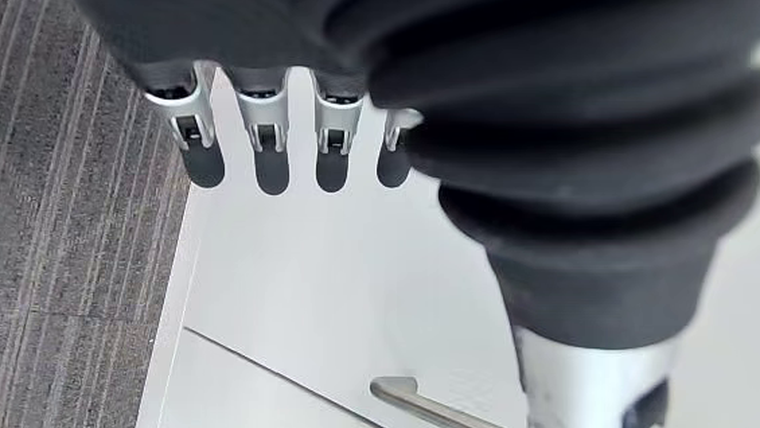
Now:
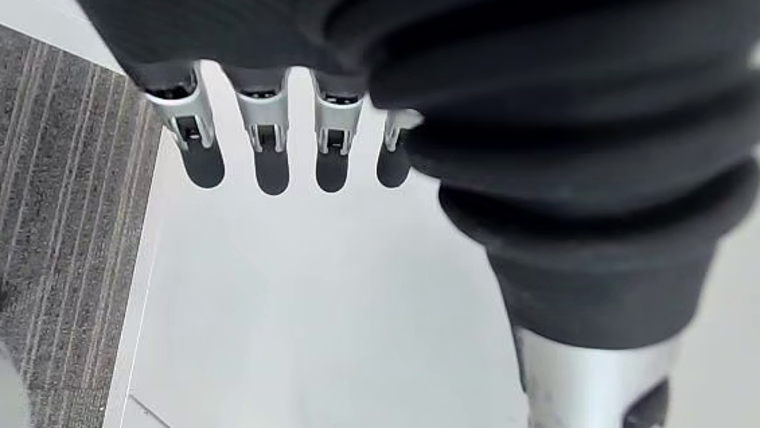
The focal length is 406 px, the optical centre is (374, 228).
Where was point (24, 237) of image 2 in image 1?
[87, 177]
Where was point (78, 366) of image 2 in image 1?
[132, 301]
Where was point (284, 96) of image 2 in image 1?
on the gripper
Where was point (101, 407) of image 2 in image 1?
[151, 339]
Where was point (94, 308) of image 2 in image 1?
[147, 248]
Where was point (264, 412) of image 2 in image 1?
[335, 333]
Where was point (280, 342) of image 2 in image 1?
[352, 274]
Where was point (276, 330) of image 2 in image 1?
[347, 264]
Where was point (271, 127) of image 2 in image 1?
on the gripper
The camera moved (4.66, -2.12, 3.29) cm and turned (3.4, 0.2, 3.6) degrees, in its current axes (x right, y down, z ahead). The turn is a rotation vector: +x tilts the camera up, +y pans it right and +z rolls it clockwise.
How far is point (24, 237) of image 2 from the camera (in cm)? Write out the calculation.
Match in image 1: (87, 177)
Lens distortion: small
Corrected for the turn = (87, 177) rotated by (-3.4, -0.2, -3.6) degrees = (84, 219)
Shift in x = 84 − 24 = 60 px
Pixels from centre = 84 − 374 = -290 px
Depth = (focal length × move right − pixels from centre × move ahead) / shift = (406 × 4.66 − (-290) × 3.29) / 60 = (1891.96 − (-954.1)) / 60 = 2846.06 / 60 = 47.4 cm
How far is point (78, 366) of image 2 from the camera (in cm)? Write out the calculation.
Match in image 1: (132, 301)
Lens distortion: small
Corrected for the turn = (132, 301) rotated by (-3.4, -0.2, -3.6) degrees = (133, 342)
Shift in x = 133 − 78 = 55 px
Pixels from centre = 133 − 374 = -241 px
Depth = (focal length × move right − pixels from centre × move ahead) / shift = (406 × 4.66 − (-241) × 3.29) / 55 = (1891.96 − (-792.89)) / 55 = 2684.85 / 55 = 48.8 cm
